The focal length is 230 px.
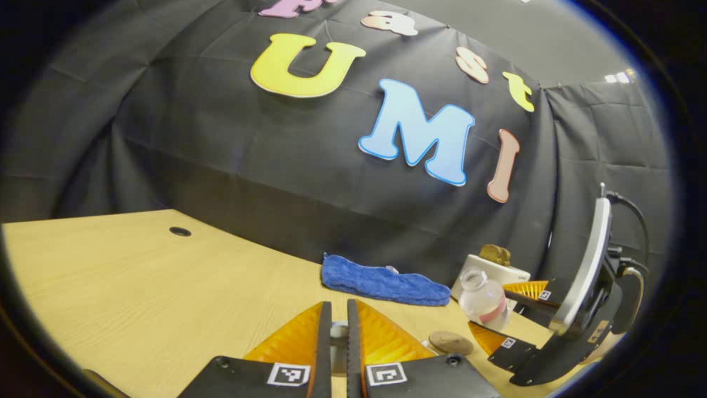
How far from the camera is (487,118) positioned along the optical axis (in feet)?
2.533

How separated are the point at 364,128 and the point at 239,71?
49.4 cm

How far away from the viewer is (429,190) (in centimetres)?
68.8

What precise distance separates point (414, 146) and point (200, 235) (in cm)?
70.8

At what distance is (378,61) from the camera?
72.6 cm

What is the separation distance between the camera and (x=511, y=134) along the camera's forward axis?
2.563ft

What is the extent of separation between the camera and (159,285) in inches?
8.08

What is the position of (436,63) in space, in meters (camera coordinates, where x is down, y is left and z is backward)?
(-0.670, -0.376, -0.771)

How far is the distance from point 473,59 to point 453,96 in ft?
1.348

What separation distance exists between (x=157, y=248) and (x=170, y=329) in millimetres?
254

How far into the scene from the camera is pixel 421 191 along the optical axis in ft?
2.244

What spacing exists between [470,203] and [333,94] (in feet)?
2.022

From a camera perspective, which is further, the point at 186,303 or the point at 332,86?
the point at 332,86

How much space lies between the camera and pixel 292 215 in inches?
24.56

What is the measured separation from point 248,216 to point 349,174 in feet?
1.074

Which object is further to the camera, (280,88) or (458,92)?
(458,92)

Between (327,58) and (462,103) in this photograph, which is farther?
(462,103)

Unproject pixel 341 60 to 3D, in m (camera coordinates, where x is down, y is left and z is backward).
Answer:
(-0.574, 0.032, -0.680)

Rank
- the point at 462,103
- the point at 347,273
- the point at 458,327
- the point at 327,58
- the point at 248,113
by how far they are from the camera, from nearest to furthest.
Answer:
the point at 458,327
the point at 347,273
the point at 248,113
the point at 327,58
the point at 462,103

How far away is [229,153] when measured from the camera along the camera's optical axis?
1.945 feet

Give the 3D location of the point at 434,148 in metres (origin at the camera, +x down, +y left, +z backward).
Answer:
(-0.198, -0.279, -0.722)

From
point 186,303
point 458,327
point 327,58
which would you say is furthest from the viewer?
point 327,58

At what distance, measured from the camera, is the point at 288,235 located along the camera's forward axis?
0.623 meters
